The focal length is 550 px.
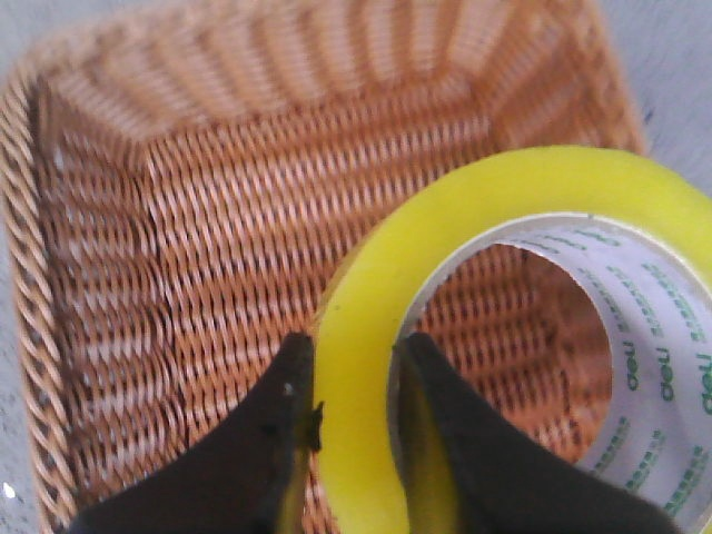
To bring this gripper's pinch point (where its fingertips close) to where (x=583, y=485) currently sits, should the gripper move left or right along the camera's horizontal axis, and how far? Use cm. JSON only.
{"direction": "right", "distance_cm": 2.5}

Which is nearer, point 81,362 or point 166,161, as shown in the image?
point 81,362

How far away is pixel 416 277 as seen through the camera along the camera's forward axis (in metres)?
0.110

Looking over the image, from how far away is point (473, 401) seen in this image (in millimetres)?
85

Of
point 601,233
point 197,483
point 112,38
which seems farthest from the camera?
point 112,38

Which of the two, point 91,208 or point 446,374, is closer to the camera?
point 446,374

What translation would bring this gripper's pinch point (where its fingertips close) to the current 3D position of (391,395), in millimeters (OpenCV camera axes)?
(7, -4, -11)

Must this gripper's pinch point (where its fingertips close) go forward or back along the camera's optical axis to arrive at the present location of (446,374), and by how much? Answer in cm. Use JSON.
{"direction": "back", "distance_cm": 2.2}

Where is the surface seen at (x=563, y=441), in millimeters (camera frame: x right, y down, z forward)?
(89, 85, 239)

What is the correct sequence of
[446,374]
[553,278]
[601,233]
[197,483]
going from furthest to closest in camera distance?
[553,278] → [601,233] → [446,374] → [197,483]

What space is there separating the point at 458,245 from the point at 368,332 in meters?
0.025

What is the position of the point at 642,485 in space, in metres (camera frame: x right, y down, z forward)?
(0.069, 0.059, 0.134)

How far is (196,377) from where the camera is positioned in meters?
0.250

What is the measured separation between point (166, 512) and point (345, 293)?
60mm

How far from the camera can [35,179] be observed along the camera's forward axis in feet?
0.690

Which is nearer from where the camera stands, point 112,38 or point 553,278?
point 112,38

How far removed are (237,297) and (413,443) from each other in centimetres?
17.3

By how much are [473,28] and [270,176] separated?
0.113 m

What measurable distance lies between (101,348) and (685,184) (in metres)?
0.203

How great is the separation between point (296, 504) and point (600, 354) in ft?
0.596

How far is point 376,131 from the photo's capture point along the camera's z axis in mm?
266

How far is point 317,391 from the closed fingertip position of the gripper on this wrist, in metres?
0.016

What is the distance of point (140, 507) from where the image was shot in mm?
54

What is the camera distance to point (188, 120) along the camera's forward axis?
256 mm

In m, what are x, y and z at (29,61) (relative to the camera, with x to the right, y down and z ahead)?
(-0.129, -0.072, 0.218)

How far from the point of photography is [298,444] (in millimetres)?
81

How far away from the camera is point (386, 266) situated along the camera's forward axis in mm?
110
